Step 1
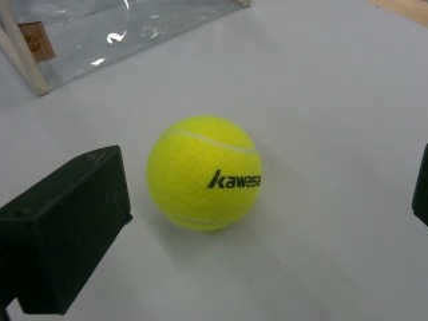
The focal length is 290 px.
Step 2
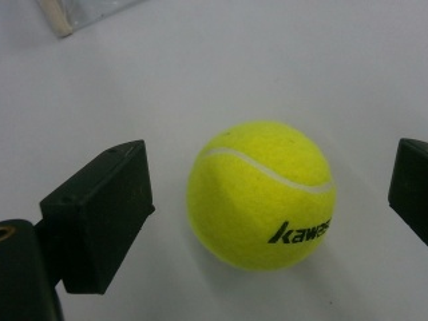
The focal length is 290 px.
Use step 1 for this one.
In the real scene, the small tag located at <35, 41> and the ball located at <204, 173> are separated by 0.210 m, point to point.
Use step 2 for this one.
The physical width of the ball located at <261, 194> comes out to 0.061 m.
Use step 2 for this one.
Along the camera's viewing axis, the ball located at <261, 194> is 0.103 m out.
